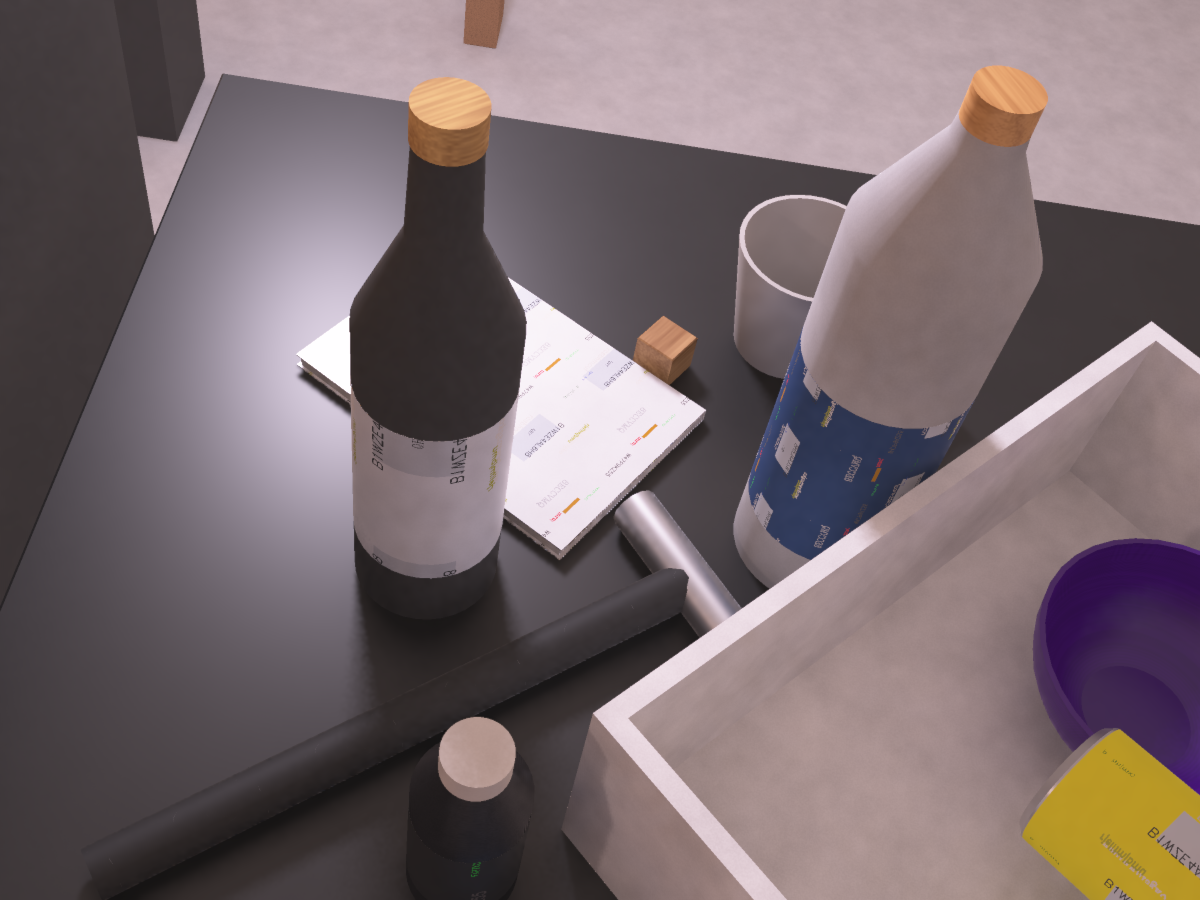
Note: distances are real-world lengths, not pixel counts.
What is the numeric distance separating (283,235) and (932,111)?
1991 mm

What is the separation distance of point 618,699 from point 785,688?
0.570 feet

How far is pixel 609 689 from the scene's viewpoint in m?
0.691

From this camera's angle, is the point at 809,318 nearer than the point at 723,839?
No

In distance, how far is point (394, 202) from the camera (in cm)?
89.2

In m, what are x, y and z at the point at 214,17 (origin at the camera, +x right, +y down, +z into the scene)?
(-0.709, -0.795, 2.482)

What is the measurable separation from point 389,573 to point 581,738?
0.126m

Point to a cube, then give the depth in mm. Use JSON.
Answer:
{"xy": [665, 350], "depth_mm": 806}

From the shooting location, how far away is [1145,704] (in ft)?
2.359

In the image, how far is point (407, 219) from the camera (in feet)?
1.724

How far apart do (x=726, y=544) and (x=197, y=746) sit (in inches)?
11.79

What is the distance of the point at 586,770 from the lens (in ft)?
1.910

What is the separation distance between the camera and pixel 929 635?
0.733m

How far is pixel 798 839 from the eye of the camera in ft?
2.136

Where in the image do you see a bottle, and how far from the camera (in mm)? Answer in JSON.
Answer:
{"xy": [435, 375], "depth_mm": 554}

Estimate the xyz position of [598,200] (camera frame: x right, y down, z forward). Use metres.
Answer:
(-0.001, -0.170, 0.920)

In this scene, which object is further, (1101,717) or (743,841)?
(1101,717)

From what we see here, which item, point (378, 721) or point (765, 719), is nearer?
point (378, 721)

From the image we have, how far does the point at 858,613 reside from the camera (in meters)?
0.702
